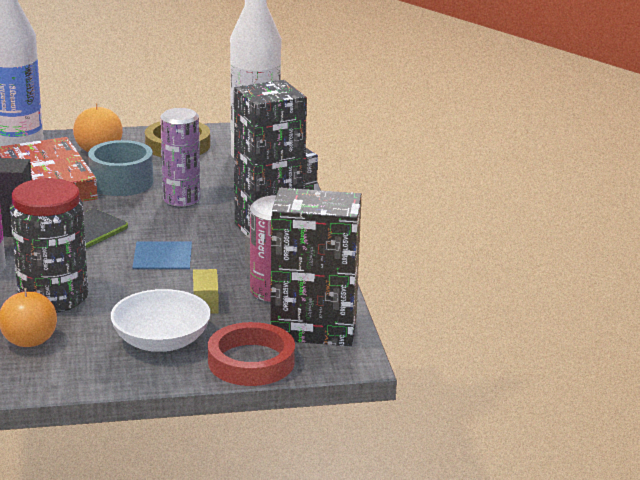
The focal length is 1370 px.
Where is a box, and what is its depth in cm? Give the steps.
Location: (315, 264)
Endpoints: (310, 342), (317, 190)
Size in pixels = sqrt((317 - 310)**2 + (342 - 190)**2) = 152 px
Physical size ~ 18.1 cm
Depth = focal length * physical size / size in pixels = 1370 * 18.1 / 152 = 163.1 cm
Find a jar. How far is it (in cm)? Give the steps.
Location: (50, 241)
Endpoints: (43, 178), (55, 309)
Size in pixels = sqrt((55 - 43)**2 + (309 - 178)**2) = 132 px
Physical size ~ 16.0 cm
Depth = focal length * physical size / size in pixels = 1370 * 16.0 / 132 = 166.1 cm
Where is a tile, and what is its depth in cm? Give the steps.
Location: (162, 255)
Endpoints: (134, 255), (190, 255)
Size in pixels = 190 - 134 = 56 px
Physical size ~ 7.4 cm
Depth = focal length * physical size / size in pixels = 1370 * 7.4 / 56 = 181.0 cm
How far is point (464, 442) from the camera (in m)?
2.501
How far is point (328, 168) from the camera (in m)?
3.564
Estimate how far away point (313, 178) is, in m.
1.910
